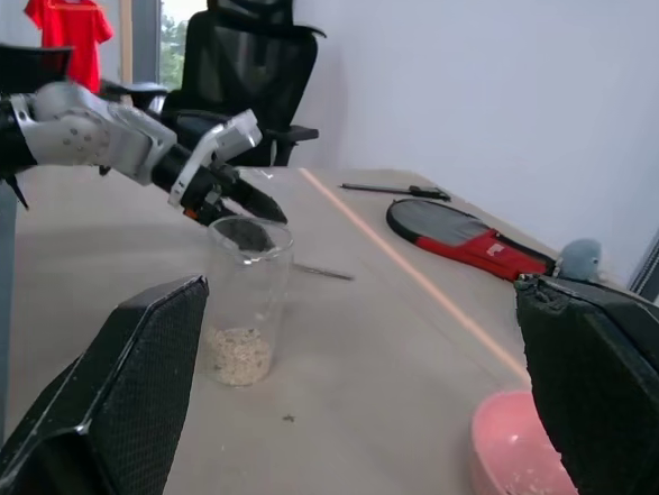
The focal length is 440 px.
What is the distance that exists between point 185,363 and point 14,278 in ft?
1.391

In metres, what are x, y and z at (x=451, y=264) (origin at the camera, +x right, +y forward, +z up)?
(0.175, 0.633, -0.024)

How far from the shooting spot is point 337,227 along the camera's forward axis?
68.6 cm

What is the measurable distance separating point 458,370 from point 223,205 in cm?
27.8

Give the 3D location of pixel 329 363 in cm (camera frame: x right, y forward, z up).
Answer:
(0.0, 40.1, -10.5)

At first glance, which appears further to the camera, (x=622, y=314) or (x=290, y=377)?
(x=290, y=377)

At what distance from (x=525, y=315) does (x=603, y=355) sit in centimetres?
2.5

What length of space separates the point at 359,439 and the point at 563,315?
0.283 m

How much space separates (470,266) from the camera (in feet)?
2.086

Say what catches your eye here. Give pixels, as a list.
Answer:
- office chair (247, 64)

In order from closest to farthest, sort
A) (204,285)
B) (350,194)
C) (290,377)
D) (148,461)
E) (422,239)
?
1. (148,461)
2. (204,285)
3. (290,377)
4. (422,239)
5. (350,194)

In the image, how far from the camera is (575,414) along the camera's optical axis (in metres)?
0.076

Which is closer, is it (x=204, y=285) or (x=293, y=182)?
(x=204, y=285)

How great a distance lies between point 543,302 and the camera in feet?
0.284

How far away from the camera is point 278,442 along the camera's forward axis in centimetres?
31.4

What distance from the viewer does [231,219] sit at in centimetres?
35.8

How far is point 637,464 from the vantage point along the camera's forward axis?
62 mm

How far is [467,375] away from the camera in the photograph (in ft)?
1.382
